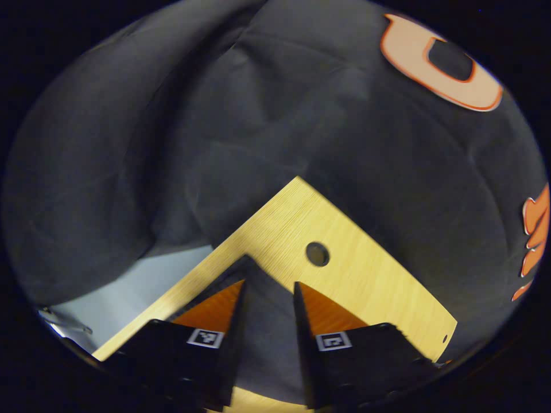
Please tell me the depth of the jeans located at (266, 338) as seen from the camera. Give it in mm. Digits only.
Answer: 216
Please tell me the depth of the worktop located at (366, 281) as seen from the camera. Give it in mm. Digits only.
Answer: 341
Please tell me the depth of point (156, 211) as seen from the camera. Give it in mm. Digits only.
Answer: 604
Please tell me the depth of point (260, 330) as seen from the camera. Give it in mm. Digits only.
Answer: 223
